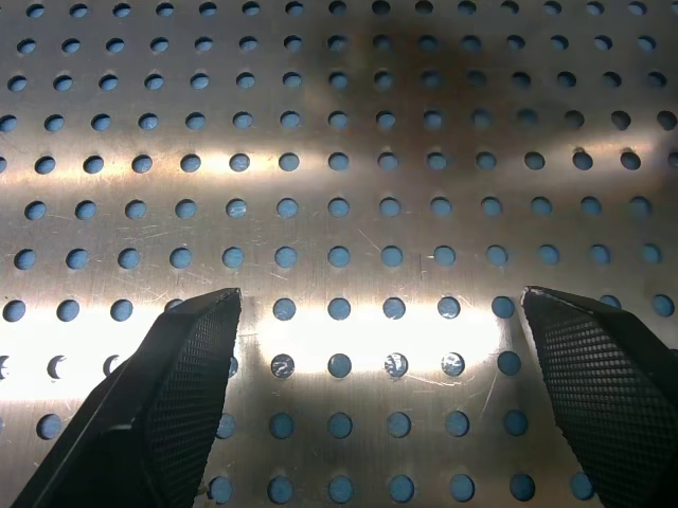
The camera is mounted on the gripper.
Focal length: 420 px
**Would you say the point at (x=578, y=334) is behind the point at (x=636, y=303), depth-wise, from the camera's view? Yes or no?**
No.

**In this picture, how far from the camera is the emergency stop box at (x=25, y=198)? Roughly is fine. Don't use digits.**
Not in frame.

